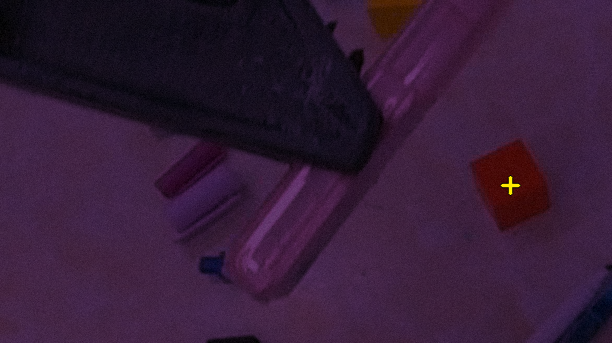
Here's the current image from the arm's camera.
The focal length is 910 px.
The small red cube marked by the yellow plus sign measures 2.8 centimetres across.
